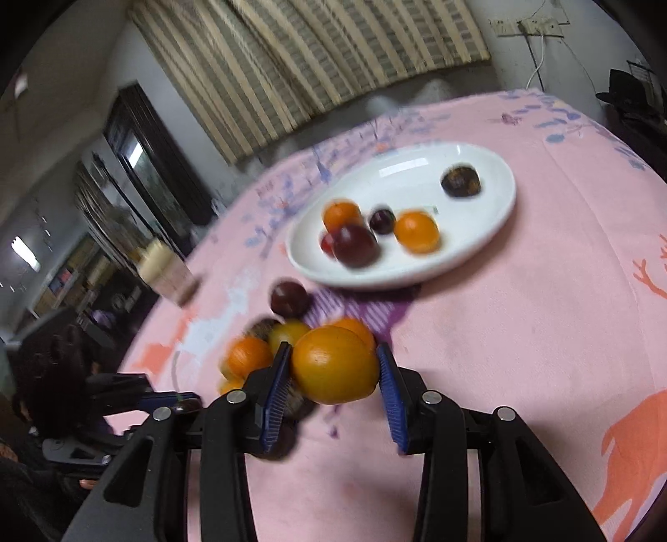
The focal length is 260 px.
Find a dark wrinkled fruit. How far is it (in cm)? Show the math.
Location: (355, 243)
Edge pixels: (344, 226), (364, 266)
Size in pixels = sqrt((364 - 344)^2 + (266 - 226)^2) = 45 px
Real size ≈ 4.0 cm
Distance from the camera = focal length * real size / size in pixels = 260 * 4.0 / 45 = 23.1 cm
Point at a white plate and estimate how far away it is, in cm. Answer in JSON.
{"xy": [401, 179], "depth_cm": 31.7}
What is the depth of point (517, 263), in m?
0.16
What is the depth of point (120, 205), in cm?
167.6
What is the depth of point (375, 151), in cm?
45.2
